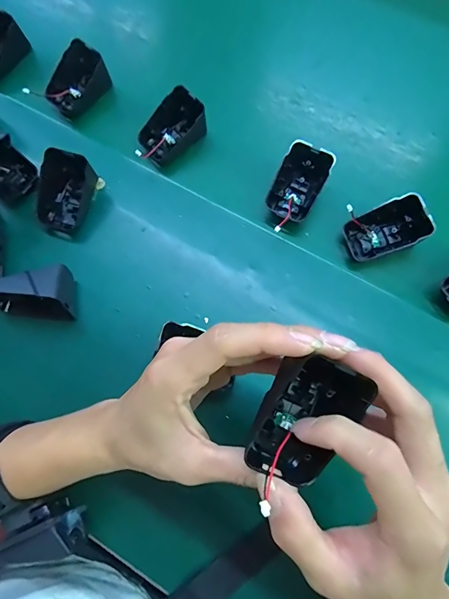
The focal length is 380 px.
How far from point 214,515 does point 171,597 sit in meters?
0.065

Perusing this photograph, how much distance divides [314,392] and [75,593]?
30.3cm

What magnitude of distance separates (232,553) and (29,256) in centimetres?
32.8

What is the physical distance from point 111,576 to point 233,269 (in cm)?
32.5

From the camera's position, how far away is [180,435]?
20.5 centimetres

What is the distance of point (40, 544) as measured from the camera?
255 millimetres

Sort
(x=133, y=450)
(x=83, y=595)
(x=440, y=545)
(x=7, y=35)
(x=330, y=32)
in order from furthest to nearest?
(x=330, y=32)
(x=7, y=35)
(x=83, y=595)
(x=133, y=450)
(x=440, y=545)

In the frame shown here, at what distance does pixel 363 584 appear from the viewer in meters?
0.178

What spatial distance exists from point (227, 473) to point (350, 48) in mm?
868

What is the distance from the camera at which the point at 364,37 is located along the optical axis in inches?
30.45

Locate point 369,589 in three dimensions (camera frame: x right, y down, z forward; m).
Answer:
(0.068, 0.136, 0.177)

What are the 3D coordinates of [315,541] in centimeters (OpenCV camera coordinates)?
(4.4, 11.6, 18.0)

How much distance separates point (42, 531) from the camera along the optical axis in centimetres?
25.5

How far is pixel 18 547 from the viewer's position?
262 mm

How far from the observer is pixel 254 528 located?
0.950ft

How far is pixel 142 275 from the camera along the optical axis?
353 mm

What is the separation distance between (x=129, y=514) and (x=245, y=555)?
9.7cm

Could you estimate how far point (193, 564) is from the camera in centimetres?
29.0

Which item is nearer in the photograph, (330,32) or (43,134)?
(43,134)

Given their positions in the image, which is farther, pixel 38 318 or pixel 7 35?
pixel 7 35

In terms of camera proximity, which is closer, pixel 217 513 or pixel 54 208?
pixel 217 513

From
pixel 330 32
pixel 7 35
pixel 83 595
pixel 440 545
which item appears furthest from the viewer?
pixel 330 32

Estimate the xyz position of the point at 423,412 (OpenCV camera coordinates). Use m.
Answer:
(0.096, 0.055, 0.181)
